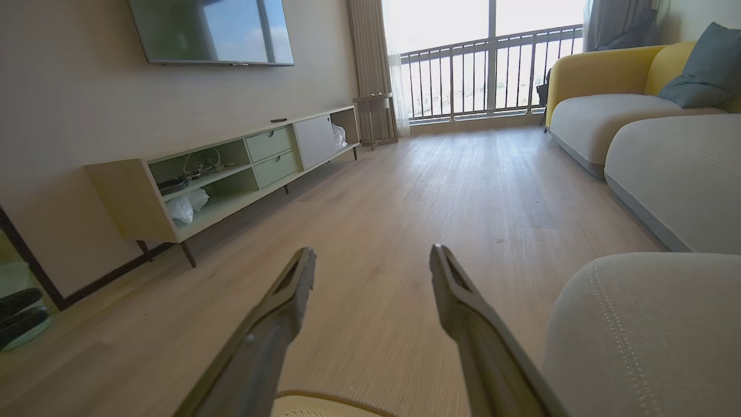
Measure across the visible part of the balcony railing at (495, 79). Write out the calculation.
Real size ≈ 78.0 cm
Opposite edges: (489, 38), (501, 112)
Size in the image = √((501 - 489)² + (112 - 38)²) = 75 px
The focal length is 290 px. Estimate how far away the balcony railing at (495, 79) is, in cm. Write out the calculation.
Depth = focal length · real size / size in the image = 290 · 78.0 / 75 = 301.6 cm
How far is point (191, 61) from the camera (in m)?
1.46
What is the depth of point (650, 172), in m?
0.94
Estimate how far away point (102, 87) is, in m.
1.19
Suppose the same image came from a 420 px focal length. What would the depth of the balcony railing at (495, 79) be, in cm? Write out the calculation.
Depth = focal length · real size / size in the image = 420 · 78.0 / 75 = 436.8 cm
